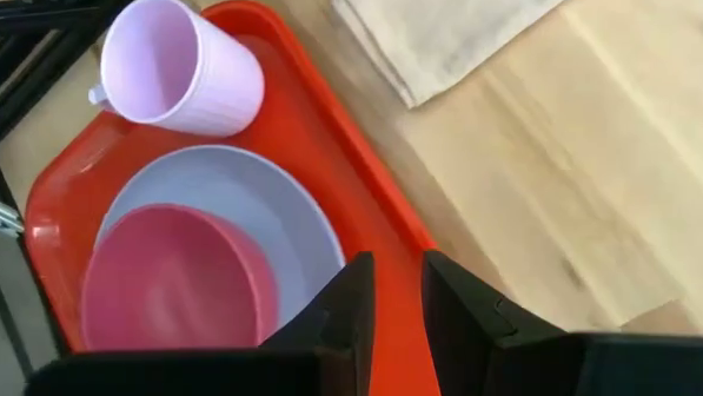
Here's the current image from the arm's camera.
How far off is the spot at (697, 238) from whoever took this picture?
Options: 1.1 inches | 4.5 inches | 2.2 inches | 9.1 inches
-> 9.1 inches
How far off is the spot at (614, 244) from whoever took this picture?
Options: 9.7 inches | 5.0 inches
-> 9.7 inches
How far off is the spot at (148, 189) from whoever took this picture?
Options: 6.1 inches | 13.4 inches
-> 13.4 inches
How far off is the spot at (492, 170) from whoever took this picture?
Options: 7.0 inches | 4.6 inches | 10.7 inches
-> 10.7 inches
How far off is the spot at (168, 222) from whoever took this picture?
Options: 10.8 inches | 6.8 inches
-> 10.8 inches
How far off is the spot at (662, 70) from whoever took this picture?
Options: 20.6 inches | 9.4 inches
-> 9.4 inches
